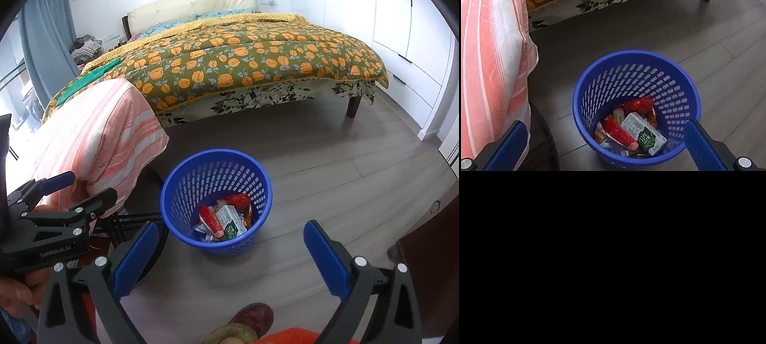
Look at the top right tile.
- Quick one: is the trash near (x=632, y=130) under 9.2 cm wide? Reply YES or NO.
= YES
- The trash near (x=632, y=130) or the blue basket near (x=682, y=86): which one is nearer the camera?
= blue basket
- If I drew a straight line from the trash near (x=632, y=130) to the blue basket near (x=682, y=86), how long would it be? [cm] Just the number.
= 17.4
